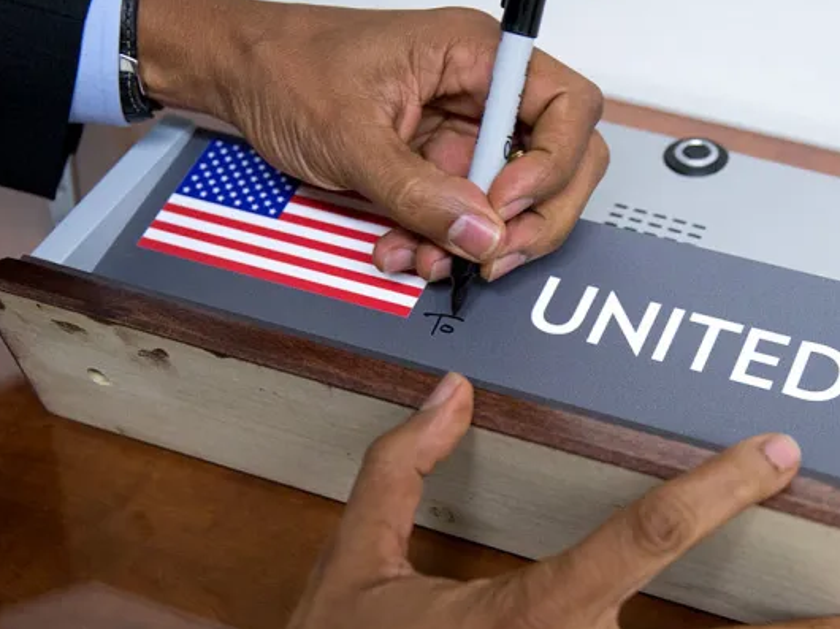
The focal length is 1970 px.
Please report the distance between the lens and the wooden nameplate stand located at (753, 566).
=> ~58.6 cm
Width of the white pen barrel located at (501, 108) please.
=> ~1.1 cm
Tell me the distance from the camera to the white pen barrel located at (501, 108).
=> ~64.2 cm
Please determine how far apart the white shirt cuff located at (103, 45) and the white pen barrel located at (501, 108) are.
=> ~14.7 cm
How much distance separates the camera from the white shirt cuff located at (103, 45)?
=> ~67.9 cm
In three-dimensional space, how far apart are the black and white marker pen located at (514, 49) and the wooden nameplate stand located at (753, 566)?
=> ~18.6 cm
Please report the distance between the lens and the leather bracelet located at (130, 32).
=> ~68.1 cm
